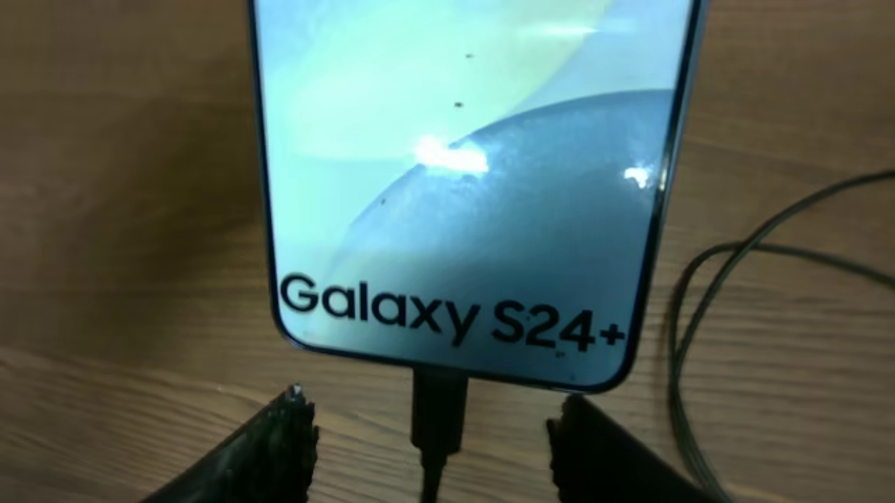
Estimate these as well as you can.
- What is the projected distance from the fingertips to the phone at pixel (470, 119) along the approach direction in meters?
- Still 0.005 m.
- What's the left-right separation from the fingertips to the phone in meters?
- Should be 0.005 m right.
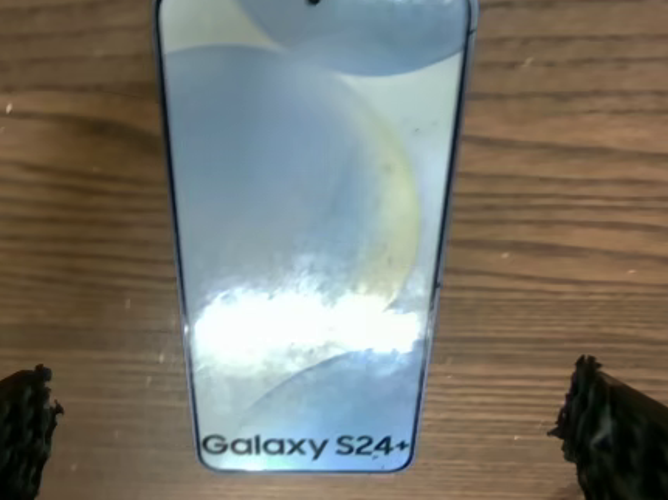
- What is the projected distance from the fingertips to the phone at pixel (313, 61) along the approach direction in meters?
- Still 0.055 m.
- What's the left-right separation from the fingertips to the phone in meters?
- Should be 0.006 m right.
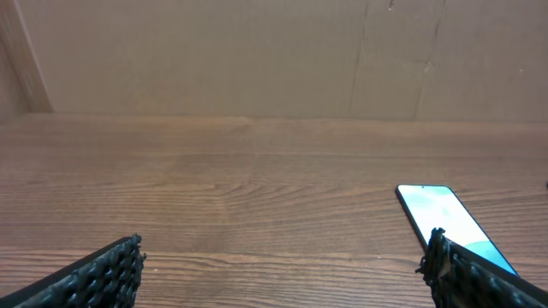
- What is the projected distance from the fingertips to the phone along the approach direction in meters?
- Still 0.216 m.
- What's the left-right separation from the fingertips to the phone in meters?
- Should be 0.204 m right.
